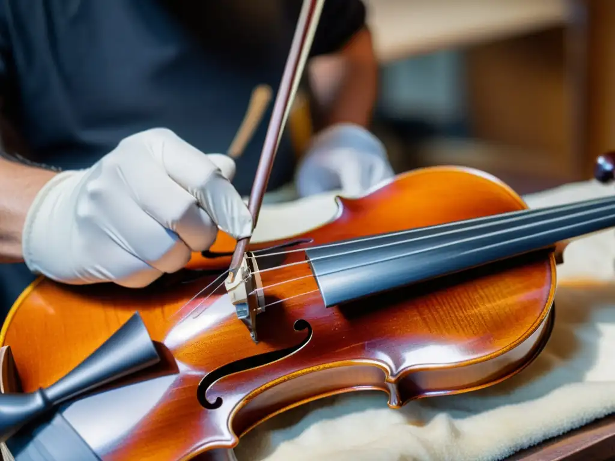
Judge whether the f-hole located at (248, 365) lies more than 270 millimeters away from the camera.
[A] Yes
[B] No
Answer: A
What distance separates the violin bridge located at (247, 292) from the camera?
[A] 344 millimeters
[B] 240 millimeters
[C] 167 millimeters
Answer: A
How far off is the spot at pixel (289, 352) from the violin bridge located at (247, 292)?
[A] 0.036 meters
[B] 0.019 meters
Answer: A
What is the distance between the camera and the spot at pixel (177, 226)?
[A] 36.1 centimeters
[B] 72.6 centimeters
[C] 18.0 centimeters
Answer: A
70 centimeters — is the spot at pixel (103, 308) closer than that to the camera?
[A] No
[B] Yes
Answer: B
